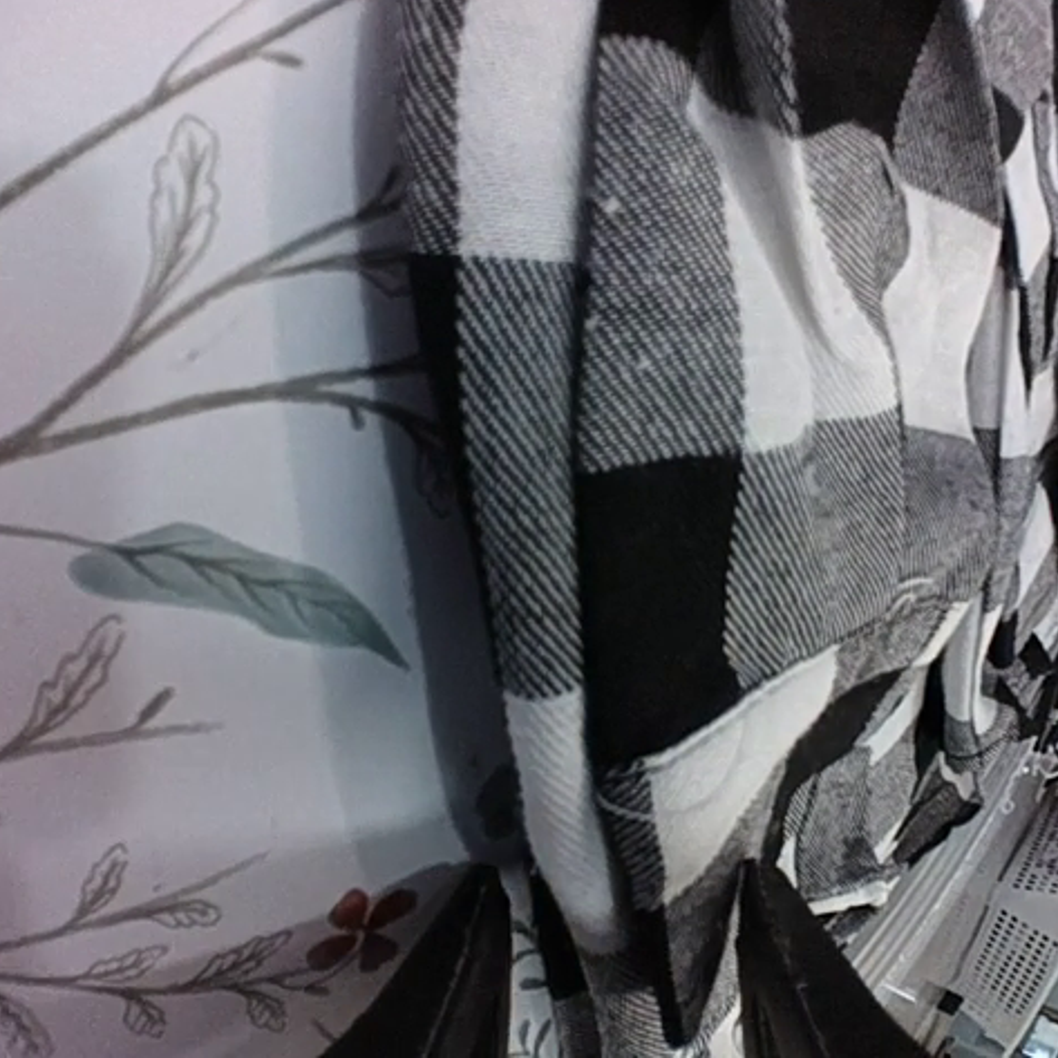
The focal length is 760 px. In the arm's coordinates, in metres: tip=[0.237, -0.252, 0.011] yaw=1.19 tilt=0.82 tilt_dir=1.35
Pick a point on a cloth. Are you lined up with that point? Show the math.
Cloth: pixel (759, 262)
Spot straight below the gripper: (624, 896)
Error right in the image ~ 0.011 m
Error up in the image ~ 0.079 m
Image right, in the arm's axes = (cos(yaw), sin(yaw)) = (cos(1.19), sin(1.19)) = (0.372, 0.928)
Image up, in the arm's axes = (-sin(yaw), cos(yaw)) = (-0.928, 0.372)
Move = error right * image right + error up * image up = 0.011 * (0.372, 0.928) + 0.079 * (-0.928, 0.372) = (-0.069, 0.040) m
Target = tip + move = (0.237, -0.252) + (-0.069, 0.040) = (0.168, -0.212) m
Length of the move = sqrt((-0.069)**2 + 0.040**2) = 0.080 m
Lined up (within 0.02 m)? 0.080 >= 0.02, so no
